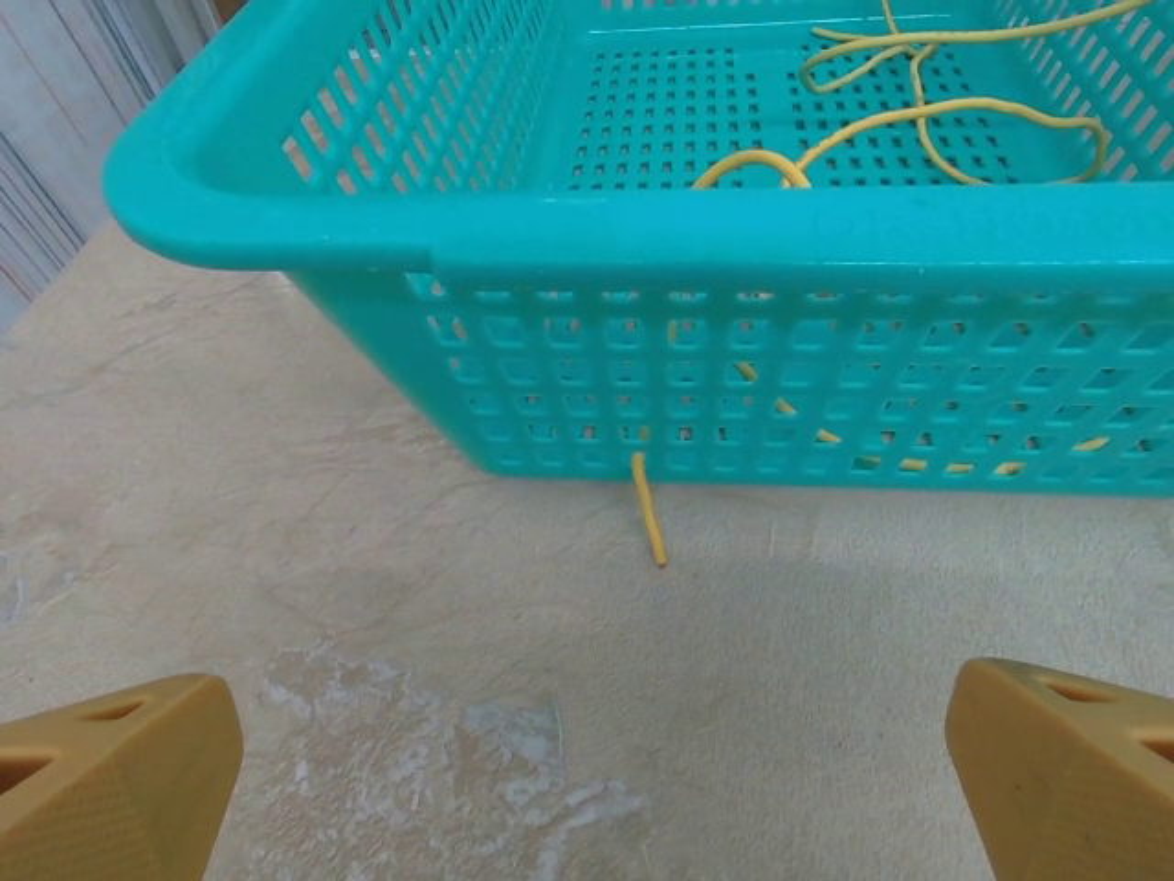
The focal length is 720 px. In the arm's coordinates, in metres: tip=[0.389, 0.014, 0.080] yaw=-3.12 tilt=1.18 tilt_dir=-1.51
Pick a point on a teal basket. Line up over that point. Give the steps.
Teal basket: at (466, 173)
Spot straight below the gripper: (610, 821)
Gap right in the image ~ -0.039 m
Gap up in the image ~ 0.172 m
Image right, in the arm's axes = (cos(yaw), sin(yaw)) = (cos(-3.12), sin(-3.12)) = (-1.000, -0.022)
Image up, in the arm's axes = (-sin(yaw), cos(yaw)) = (0.022, -1.000)
Move = gap right * image right + gap up * image up = -0.039 * (-1.000, -0.022) + 0.172 * (0.022, -1.000) = (0.043, -0.171) m
Target = tip + move = (0.389, 0.014) + (0.043, -0.171) = (0.432, -0.157) m
Length of the move = sqrt(0.043**2 + (-0.171)**2) = 0.176 m
Already lined up (within 0.02 m)? 0.176 >= 0.02, so no
